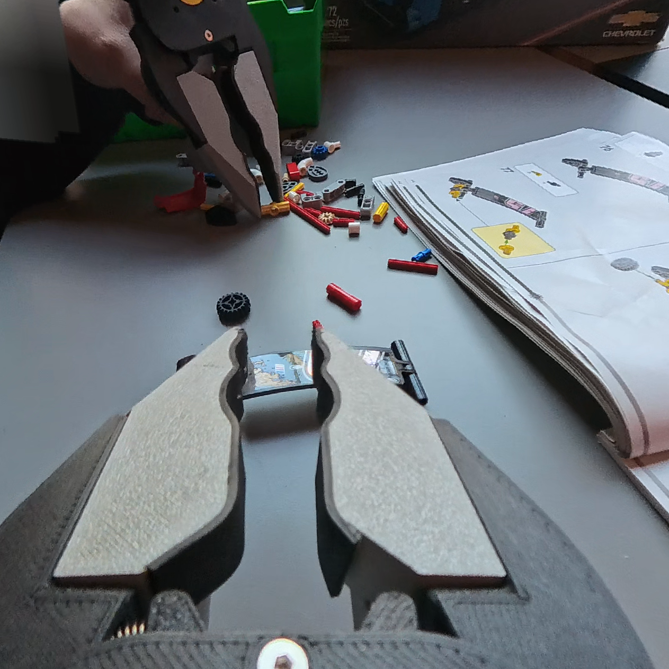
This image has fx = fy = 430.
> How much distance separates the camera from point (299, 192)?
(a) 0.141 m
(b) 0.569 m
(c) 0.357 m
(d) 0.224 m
c
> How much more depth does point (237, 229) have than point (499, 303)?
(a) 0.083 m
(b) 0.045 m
a
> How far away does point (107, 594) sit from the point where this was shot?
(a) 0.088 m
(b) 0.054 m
b
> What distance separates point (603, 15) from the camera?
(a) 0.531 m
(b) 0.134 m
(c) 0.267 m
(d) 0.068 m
a
